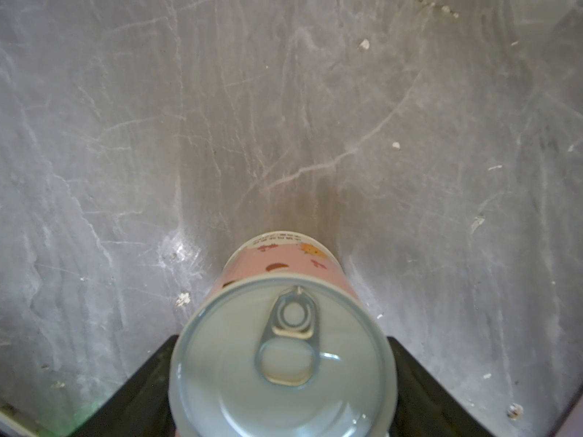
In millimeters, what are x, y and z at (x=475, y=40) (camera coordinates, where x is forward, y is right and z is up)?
(126, 92, 84)

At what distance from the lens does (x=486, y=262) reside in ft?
0.473

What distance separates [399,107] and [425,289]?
9.5cm

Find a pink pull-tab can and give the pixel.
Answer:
(281,359)

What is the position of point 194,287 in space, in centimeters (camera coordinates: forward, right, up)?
(14.0, -5.7, -3.7)

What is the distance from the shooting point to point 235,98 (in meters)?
0.125

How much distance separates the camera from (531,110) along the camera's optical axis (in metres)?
0.133

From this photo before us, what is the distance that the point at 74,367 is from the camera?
0.473 ft

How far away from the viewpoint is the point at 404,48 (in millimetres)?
125

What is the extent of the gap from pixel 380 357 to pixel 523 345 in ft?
0.420

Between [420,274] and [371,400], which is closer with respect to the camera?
[371,400]

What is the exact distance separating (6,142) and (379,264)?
21.6 cm

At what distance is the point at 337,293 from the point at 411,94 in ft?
0.351

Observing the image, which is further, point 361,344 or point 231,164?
point 231,164

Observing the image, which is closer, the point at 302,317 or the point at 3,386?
the point at 302,317

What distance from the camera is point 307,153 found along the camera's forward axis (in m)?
0.131

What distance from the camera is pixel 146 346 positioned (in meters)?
0.144

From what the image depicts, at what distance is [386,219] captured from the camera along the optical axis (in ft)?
0.454
